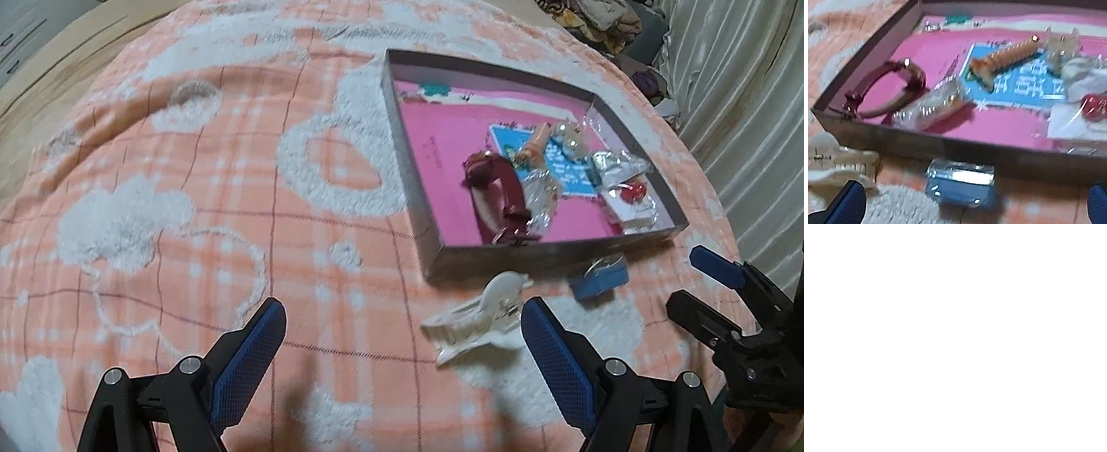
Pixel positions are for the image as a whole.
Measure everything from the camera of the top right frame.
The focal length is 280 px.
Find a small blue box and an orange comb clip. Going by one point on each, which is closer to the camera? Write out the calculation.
Small blue box: at (962, 184), depth ≈ 16.5 cm
Orange comb clip: at (1006, 57), depth ≈ 26.1 cm
Compare the depths: 16.5 < 26.1
Closer: small blue box
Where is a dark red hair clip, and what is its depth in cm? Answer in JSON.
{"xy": [892, 87], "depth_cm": 27.1}
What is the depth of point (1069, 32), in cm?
30.1
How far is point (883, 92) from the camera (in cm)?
26.6
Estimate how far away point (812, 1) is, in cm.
55.1
